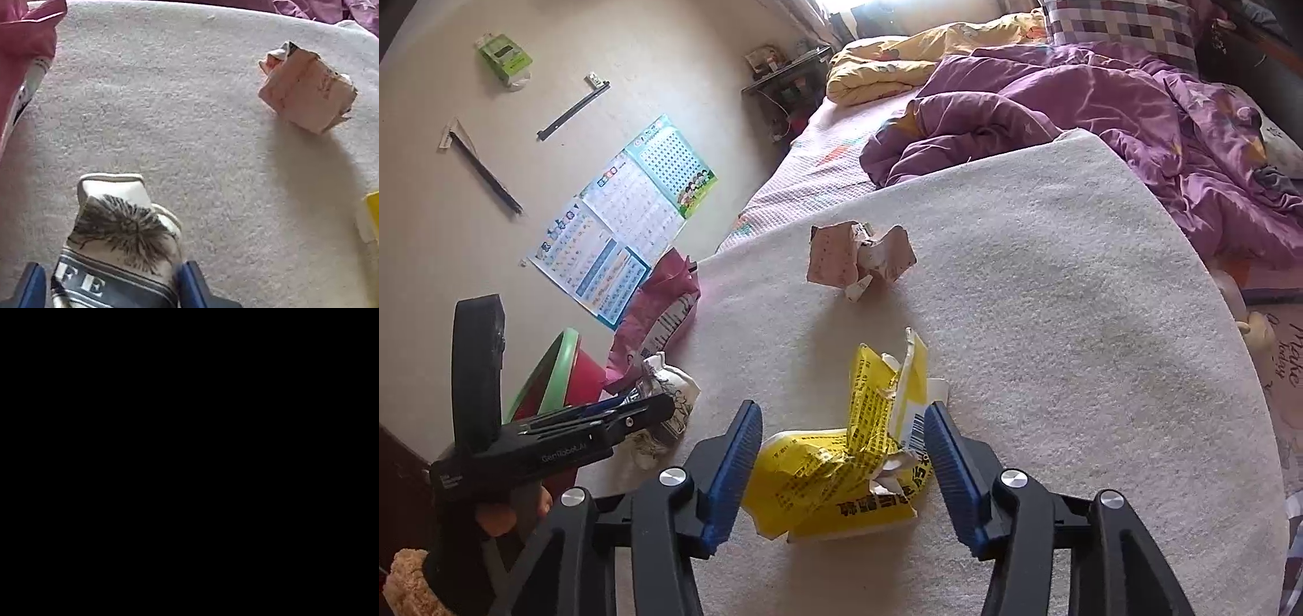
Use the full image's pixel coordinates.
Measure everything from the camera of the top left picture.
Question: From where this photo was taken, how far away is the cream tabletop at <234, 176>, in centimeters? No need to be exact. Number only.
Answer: 19

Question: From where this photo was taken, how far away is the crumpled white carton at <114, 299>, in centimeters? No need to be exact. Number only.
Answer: 10

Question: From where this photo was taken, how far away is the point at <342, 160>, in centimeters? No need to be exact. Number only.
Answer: 23

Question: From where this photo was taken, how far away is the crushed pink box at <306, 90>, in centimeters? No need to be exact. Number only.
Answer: 22

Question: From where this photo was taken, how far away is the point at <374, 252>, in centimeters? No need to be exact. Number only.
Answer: 20

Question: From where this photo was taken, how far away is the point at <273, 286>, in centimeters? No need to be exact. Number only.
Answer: 17

